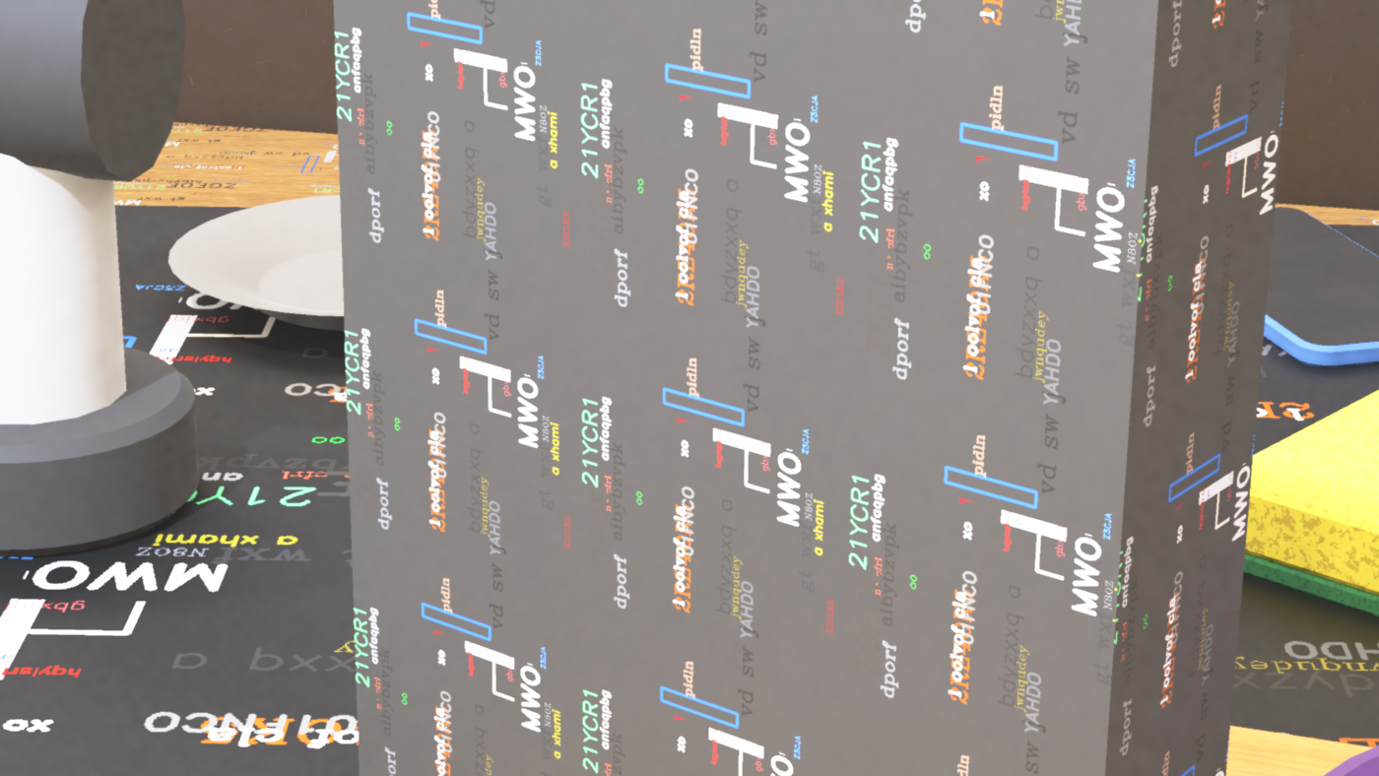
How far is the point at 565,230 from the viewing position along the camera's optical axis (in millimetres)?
581

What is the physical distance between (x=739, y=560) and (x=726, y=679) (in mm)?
27

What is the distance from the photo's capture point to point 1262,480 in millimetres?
841

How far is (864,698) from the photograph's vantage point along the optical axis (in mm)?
568

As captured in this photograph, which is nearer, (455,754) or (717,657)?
(717,657)

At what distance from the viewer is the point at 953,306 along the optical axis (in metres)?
0.53

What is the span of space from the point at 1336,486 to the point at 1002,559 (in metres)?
0.33

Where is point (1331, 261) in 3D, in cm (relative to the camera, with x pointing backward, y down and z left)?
(-109.2, -4.8, -24.1)

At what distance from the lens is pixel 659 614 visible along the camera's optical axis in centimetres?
59.5

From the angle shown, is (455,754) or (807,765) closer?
(807,765)

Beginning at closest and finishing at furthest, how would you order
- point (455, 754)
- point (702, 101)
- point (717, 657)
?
1. point (702, 101)
2. point (717, 657)
3. point (455, 754)

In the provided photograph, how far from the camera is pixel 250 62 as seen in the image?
169.38 inches

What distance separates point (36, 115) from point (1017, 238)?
378mm

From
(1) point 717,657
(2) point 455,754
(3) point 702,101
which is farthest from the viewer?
(2) point 455,754

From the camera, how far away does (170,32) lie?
0.85 meters

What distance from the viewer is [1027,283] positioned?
0.52 meters

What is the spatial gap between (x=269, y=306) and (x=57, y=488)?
183mm

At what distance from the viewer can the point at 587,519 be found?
1.968ft

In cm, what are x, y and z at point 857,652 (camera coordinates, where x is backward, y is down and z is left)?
(-56.6, 5.1, -3.3)

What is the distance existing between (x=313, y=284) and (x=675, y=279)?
1.702ft

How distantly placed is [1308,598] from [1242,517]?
0.912ft

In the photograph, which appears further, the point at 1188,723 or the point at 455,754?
the point at 455,754

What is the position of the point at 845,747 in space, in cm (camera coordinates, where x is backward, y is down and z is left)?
(-57.5, 7.1, -3.1)
